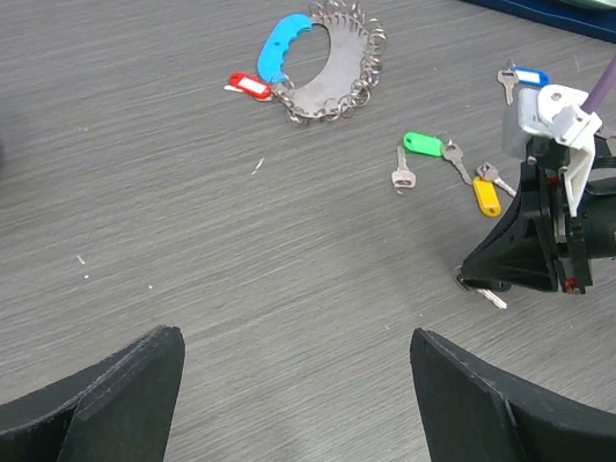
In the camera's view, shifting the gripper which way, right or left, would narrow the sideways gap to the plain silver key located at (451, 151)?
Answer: Right
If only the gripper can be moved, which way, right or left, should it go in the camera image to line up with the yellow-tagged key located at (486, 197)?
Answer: Right
